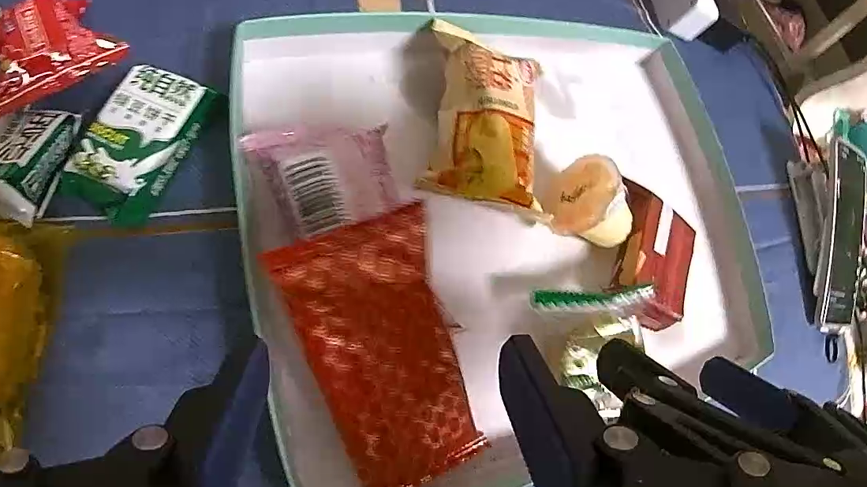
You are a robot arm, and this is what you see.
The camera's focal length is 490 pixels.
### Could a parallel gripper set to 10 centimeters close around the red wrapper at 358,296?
yes

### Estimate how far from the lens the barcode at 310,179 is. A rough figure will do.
19 centimeters

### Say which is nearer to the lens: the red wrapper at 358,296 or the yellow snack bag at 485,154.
the red wrapper

